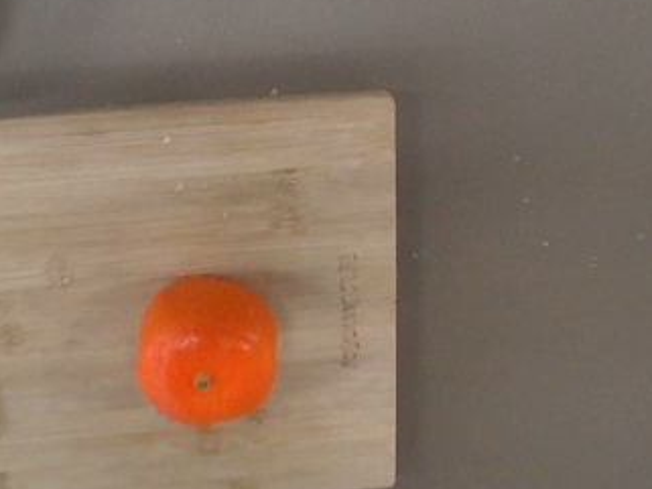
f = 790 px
Question: Imagine someone sliding the cutting board at pixel (78, 214) over to the orange at pixel (208, 335). Right or left, in the image?
Answer: right

Question: Which way, up or down in the image, would the orange at pixel (208, 335) have to slide to end up at the cutting board at pixel (78, 214)?
Answer: up

Question: With an aperture of 1 inch, is the gripper too narrow for the orange at pixel (208, 335)? (yes/no)
Answer: yes

